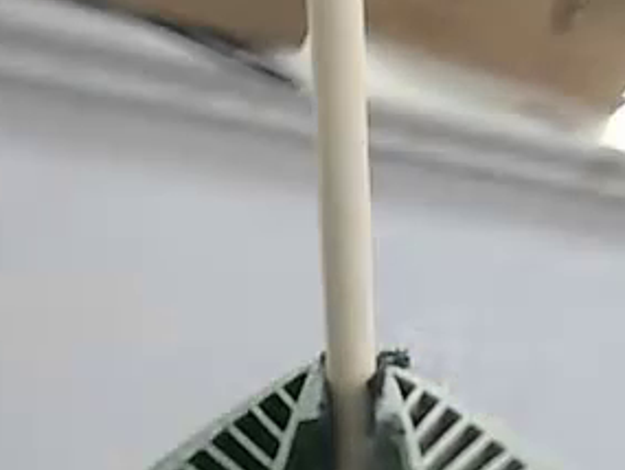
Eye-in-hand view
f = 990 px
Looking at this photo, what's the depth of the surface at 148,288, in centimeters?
46.9 cm
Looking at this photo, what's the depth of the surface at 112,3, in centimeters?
37.2 cm
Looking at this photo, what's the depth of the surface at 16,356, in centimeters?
46.1 cm
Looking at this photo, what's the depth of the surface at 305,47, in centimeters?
41.1 cm
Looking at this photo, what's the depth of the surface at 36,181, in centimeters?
42.4 cm
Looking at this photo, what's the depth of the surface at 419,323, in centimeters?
54.3 cm
